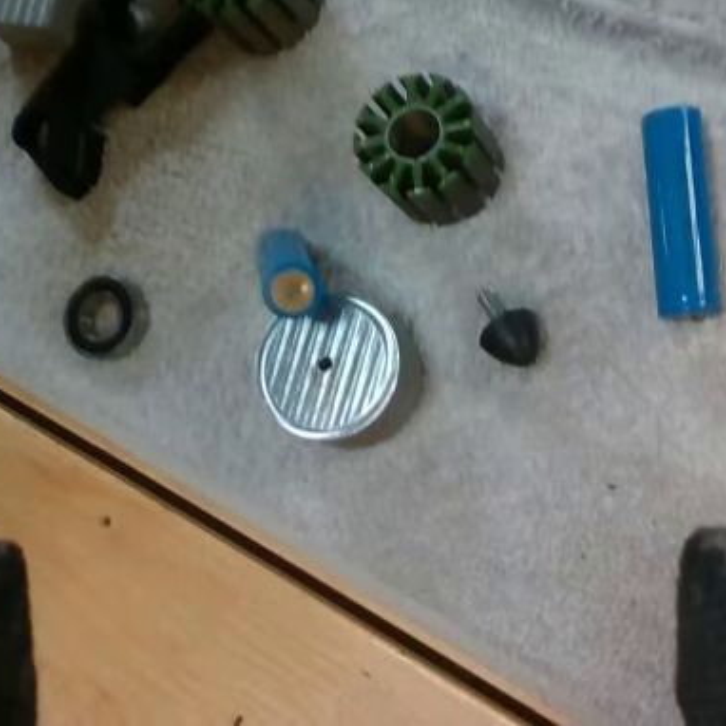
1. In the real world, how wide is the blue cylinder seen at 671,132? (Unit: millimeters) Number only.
18
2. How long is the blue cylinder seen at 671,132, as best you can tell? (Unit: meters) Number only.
0.065
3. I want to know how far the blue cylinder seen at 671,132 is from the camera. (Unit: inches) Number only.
14.1
